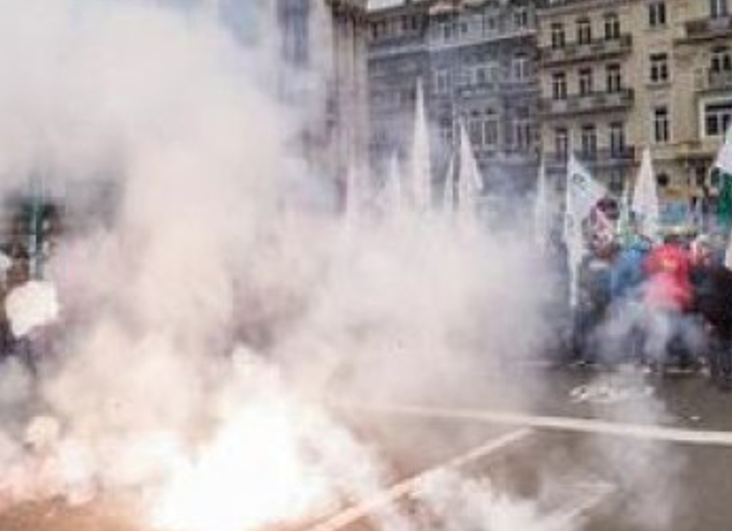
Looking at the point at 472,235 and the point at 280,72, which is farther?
the point at 280,72

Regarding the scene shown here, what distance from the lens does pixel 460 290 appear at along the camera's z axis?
1710cm

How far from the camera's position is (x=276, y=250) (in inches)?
531

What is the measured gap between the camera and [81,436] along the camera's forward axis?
911 centimetres

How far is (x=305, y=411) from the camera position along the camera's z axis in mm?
10443

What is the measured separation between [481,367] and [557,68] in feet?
158

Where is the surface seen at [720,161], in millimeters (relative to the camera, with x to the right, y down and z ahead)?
(5009, -1563, 15967)

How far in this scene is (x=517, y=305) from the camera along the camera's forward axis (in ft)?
55.6

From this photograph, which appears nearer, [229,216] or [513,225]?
[229,216]

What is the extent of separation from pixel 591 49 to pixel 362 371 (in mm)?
48783

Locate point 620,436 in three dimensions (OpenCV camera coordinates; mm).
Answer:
(2136, 1440, 9721)

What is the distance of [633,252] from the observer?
14.8m

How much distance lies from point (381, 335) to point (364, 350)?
714mm

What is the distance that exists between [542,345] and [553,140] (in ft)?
152

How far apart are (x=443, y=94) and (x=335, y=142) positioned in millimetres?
30634

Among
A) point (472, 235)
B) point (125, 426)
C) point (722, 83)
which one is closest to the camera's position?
point (125, 426)

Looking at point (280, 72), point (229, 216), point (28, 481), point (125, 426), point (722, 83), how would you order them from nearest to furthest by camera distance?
point (28, 481), point (125, 426), point (229, 216), point (280, 72), point (722, 83)

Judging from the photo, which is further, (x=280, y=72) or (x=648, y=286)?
(x=280, y=72)

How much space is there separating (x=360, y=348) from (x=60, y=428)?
5583mm

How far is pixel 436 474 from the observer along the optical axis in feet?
26.2

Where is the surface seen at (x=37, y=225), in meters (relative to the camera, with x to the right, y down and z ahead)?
(-4.12, -0.48, 12.53)

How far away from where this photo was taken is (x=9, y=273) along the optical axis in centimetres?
1221

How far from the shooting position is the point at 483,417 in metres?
10.5
